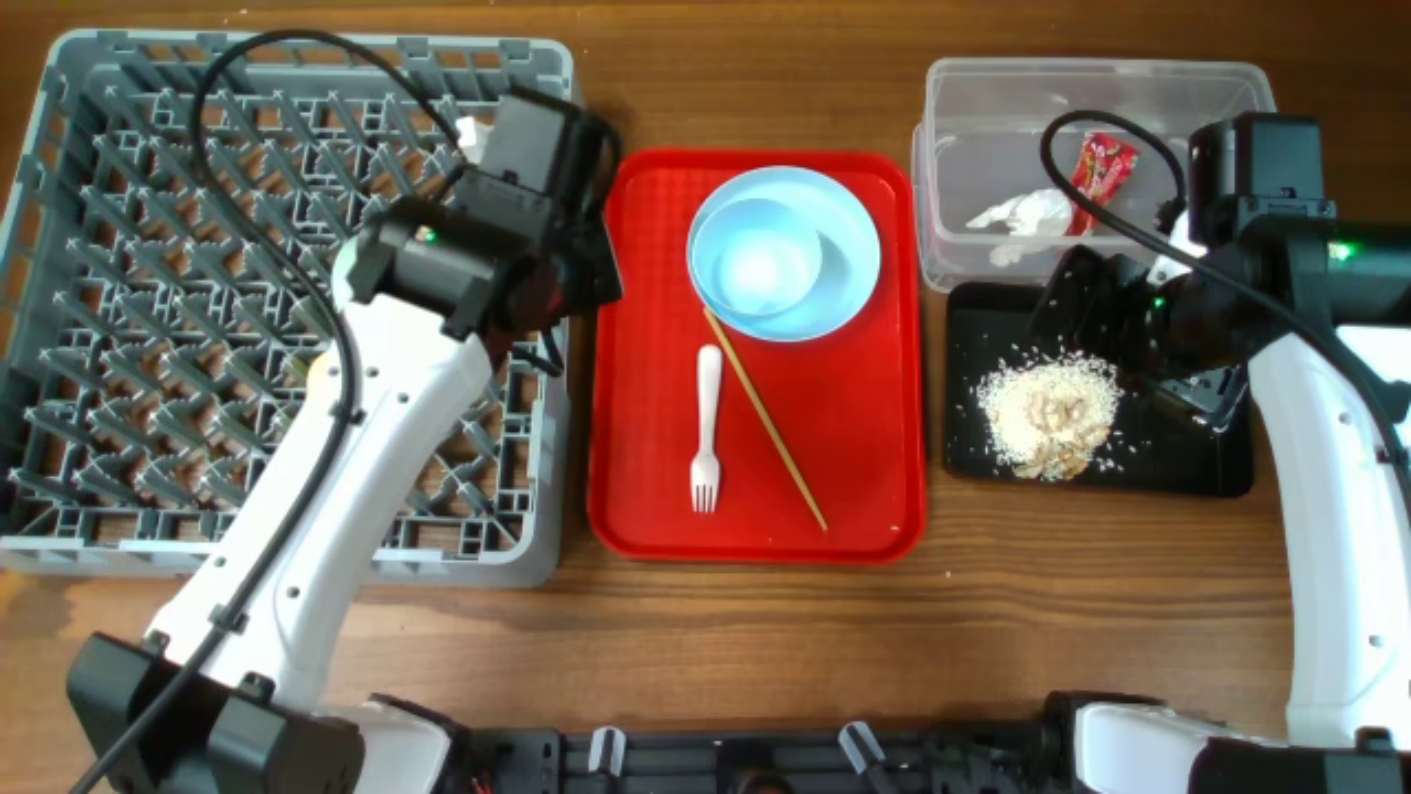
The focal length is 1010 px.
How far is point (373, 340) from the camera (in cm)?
44.9
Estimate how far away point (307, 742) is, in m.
0.40
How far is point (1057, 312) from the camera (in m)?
0.65
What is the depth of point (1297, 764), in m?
0.40
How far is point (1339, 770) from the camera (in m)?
0.38
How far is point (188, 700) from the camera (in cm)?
44.7
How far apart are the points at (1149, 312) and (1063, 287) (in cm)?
6.4
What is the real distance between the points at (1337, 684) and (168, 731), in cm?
49.0
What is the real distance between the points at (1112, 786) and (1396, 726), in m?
0.27
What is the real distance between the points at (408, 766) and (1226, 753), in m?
0.46
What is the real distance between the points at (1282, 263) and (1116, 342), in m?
0.17
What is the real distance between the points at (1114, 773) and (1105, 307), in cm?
29.0
